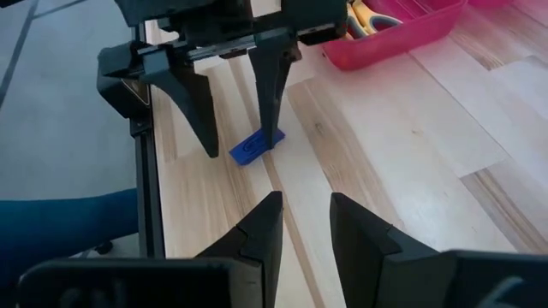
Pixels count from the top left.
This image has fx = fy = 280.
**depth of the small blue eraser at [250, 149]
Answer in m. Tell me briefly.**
The small blue eraser at [250, 149] is at a depth of 0.252 meters.

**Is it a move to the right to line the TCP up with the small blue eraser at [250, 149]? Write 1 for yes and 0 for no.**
0

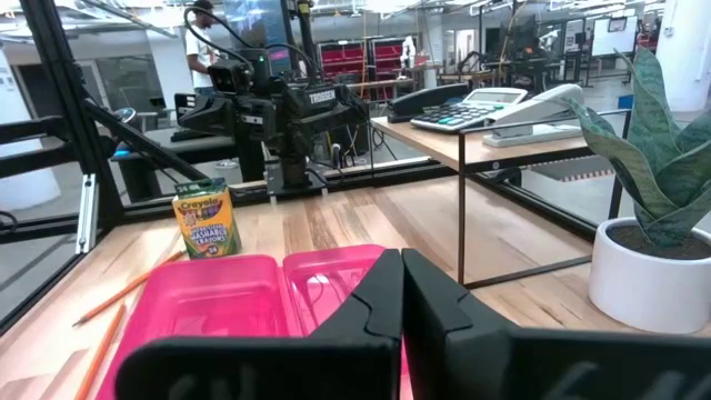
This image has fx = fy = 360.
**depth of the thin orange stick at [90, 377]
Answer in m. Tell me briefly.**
The thin orange stick at [90, 377] is at a depth of 0.333 meters.

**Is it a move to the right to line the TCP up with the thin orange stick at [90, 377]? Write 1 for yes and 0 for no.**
0

